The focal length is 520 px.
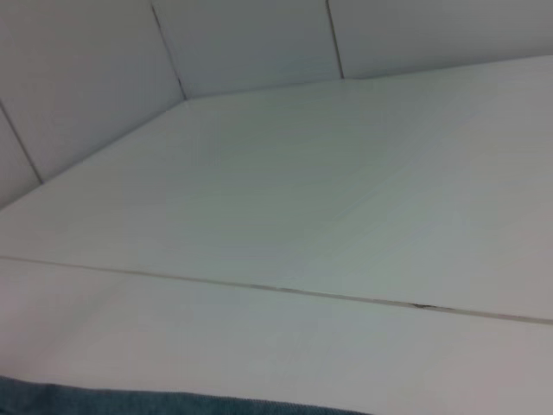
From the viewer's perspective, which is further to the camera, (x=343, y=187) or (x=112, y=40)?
(x=112, y=40)

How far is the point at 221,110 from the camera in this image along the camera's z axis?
1030mm

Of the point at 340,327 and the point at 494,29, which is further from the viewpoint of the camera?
the point at 494,29

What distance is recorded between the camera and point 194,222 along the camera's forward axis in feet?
2.00

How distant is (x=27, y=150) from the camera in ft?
2.73

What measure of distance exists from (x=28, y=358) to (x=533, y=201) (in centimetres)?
45.6

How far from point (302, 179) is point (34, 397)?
0.37m

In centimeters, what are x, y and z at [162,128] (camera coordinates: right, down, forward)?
(-23.6, -15.8, 103.0)

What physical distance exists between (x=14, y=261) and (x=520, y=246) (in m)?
0.57

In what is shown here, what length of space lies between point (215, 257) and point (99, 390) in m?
0.17

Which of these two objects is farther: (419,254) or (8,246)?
(8,246)

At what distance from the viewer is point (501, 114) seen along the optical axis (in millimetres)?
652

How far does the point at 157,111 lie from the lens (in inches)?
41.73

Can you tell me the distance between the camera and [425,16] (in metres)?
0.86

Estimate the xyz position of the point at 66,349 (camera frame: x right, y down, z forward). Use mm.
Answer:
(-184, 120, 450)

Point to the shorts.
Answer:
(130, 405)

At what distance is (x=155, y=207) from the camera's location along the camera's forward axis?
2.246 feet

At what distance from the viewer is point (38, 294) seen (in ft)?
1.83
